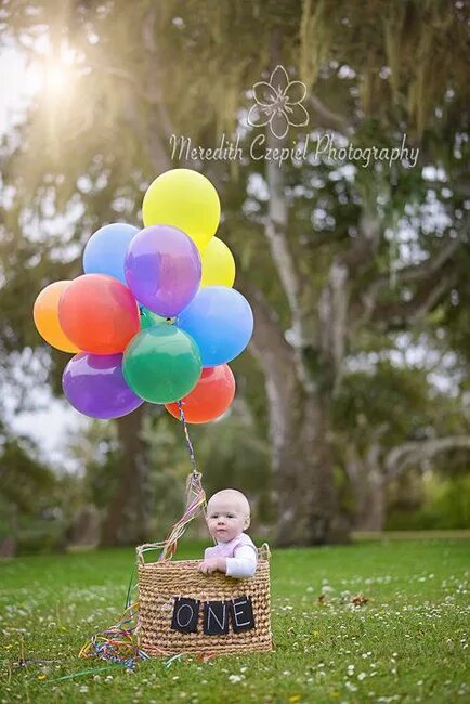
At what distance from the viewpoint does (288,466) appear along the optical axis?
1347 cm

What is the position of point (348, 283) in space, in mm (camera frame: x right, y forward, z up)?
(1667, 13086, 1013)

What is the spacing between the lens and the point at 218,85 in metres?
11.3

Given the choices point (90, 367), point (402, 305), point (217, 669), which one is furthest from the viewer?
point (402, 305)

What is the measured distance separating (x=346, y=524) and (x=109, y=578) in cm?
489

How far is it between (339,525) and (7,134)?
8.15m

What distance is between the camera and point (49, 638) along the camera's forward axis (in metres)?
5.39

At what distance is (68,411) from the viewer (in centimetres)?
2083

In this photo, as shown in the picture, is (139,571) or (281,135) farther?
(281,135)

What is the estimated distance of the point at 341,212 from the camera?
44.3ft

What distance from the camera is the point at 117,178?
48.2 ft

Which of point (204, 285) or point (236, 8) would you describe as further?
point (236, 8)

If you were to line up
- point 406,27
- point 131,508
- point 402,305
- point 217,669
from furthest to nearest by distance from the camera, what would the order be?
point 131,508 > point 402,305 > point 406,27 > point 217,669

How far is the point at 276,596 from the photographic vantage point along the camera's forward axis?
712 centimetres

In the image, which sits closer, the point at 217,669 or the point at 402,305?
the point at 217,669

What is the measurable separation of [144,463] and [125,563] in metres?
5.75

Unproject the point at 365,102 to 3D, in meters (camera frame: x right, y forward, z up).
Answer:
(1.61, 10.95, 3.08)

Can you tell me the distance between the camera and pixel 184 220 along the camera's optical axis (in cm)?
501

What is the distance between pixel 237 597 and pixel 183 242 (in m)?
1.84

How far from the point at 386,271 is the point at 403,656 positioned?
9.59 metres

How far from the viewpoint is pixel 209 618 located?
440cm

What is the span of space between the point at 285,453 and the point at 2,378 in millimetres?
6925

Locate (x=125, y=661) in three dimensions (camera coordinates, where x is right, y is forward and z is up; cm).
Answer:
(-55, 441, -154)
